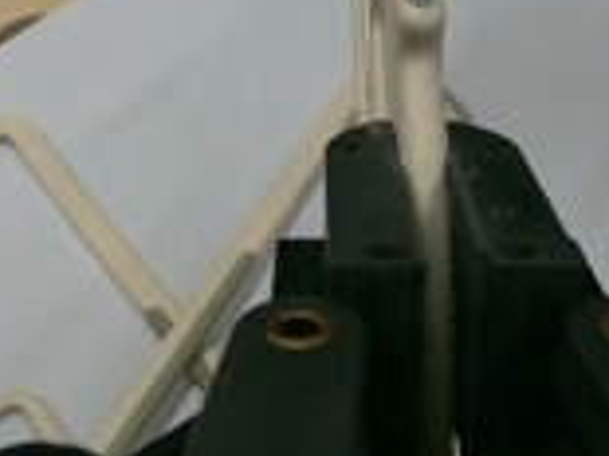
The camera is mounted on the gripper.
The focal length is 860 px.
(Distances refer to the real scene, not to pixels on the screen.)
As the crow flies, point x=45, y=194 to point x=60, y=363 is 0.086 metres.
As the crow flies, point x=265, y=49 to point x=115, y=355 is 0.184 metres.
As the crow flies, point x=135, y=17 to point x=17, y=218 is 0.144 metres.
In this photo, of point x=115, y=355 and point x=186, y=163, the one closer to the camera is point x=115, y=355.
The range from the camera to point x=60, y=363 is 0.313 metres.
